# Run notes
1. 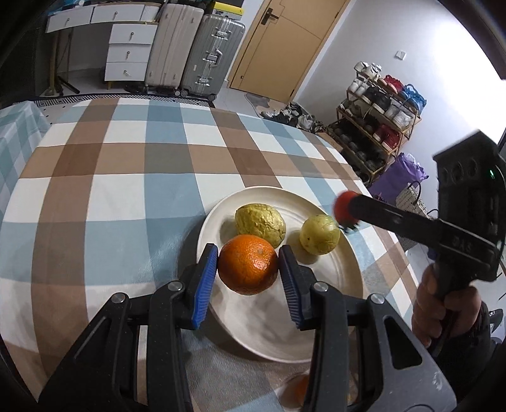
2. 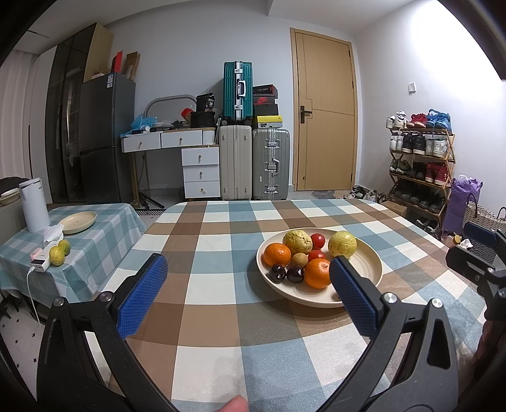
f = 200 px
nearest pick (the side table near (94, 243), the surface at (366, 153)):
The side table near (94, 243)
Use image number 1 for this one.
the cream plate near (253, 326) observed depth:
164 mm
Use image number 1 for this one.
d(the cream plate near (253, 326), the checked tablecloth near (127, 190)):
214 mm
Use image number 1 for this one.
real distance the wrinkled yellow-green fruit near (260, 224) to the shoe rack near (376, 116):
2029 mm
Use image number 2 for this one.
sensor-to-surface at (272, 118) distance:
2219 mm
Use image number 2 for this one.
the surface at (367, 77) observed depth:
2496 mm
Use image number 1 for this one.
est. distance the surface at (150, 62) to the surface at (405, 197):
2395 mm
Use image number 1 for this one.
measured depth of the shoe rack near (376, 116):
1526 mm
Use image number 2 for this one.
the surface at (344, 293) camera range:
83 mm
